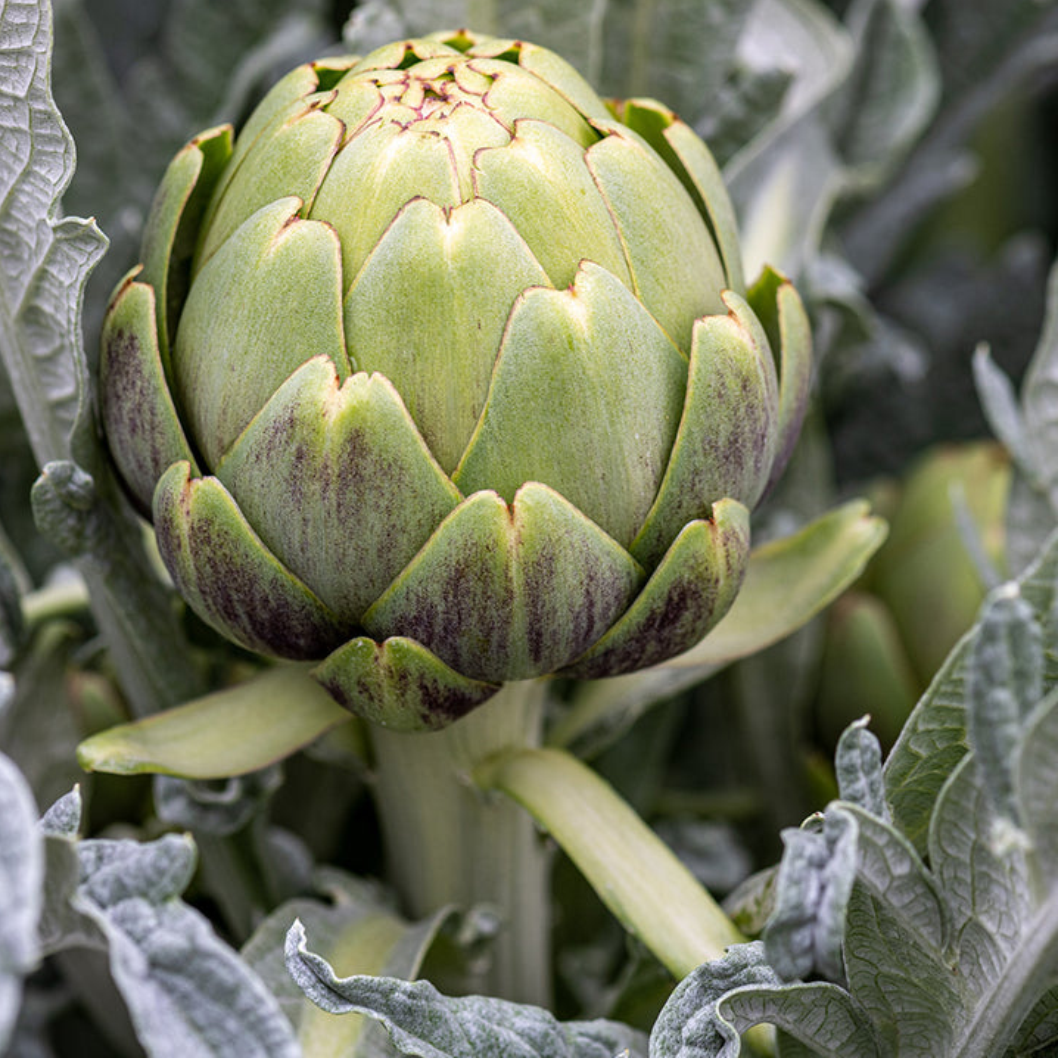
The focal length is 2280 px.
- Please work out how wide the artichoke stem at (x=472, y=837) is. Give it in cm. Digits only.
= 2.5
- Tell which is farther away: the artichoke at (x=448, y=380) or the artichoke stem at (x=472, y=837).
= artichoke stem
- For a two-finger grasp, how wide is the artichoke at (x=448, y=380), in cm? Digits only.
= 9.6
